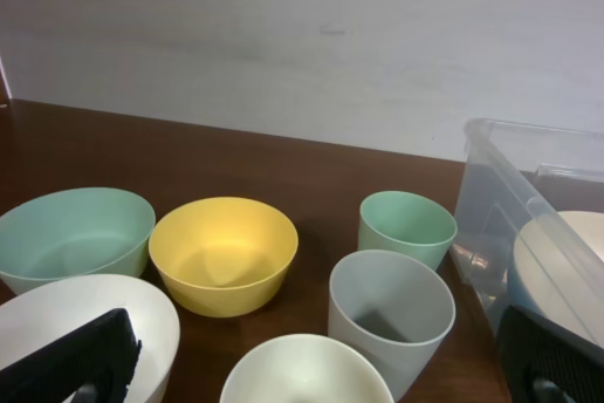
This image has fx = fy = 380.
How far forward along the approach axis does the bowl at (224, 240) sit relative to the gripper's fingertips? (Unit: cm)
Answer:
24.0 centimeters
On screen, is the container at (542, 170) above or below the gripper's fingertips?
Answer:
above
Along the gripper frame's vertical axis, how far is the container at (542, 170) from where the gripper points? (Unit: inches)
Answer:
down by 3.1 inches
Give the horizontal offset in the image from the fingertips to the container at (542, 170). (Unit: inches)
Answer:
right by 9.0 inches
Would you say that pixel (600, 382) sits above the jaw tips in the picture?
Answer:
no
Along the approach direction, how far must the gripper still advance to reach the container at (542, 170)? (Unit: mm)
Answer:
289 millimeters
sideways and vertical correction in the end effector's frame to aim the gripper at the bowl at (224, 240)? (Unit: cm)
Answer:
left by 9.4 centimeters and down by 13.2 centimeters
